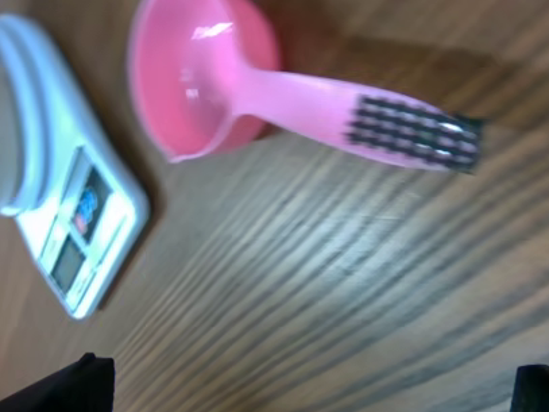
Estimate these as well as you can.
how far left-right is the small white scale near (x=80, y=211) relative to the hand
Answer:
Should be 15.9cm left.
offset fingertips→the pink scoop, gripper frame, all three axes
Answer:
It's 4.7cm left, 4.4cm up and 13.6cm forward.
Along the line the hand is pointing, how far ahead of the fingertips does the small white scale lie?
Answer:
That'd be 19.8cm.
